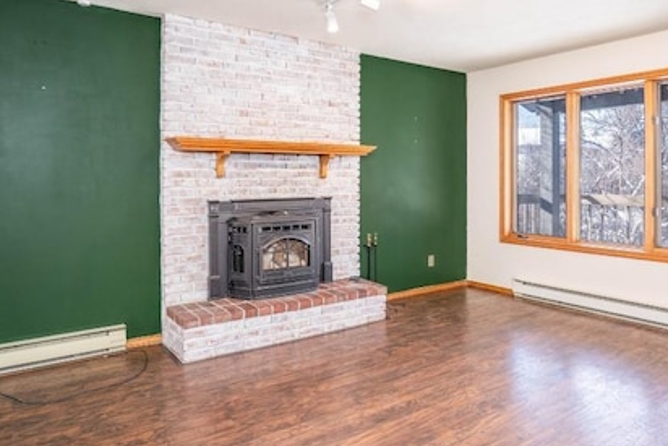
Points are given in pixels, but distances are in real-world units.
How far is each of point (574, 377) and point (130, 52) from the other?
13.2 feet

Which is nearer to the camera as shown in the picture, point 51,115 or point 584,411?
point 584,411

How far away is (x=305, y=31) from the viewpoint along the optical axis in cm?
464

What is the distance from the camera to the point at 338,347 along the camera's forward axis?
162 inches

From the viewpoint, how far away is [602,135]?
485cm

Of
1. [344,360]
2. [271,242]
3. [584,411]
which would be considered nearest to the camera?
[584,411]

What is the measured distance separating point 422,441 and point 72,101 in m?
3.39

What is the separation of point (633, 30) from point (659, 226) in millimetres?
1759

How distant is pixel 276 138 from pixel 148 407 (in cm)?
253

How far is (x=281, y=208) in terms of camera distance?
474 cm

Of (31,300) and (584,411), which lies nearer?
(584,411)

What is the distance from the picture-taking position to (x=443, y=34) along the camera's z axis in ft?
14.9

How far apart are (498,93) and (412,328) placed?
9.78ft

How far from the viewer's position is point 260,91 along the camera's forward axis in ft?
15.5

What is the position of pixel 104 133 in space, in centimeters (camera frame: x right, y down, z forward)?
(-170, -68, 418)

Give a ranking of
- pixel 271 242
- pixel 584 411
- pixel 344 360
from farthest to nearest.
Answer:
1. pixel 271 242
2. pixel 344 360
3. pixel 584 411

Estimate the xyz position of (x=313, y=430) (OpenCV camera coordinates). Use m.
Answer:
(-0.09, 1.08, 2.77)

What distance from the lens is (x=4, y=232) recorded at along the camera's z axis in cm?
388

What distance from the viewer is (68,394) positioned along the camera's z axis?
343 centimetres

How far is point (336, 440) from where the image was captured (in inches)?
104

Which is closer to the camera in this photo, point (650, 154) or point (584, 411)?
point (584, 411)

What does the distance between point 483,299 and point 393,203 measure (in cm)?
144

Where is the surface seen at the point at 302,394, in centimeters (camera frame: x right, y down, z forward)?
(-18, 104, 323)
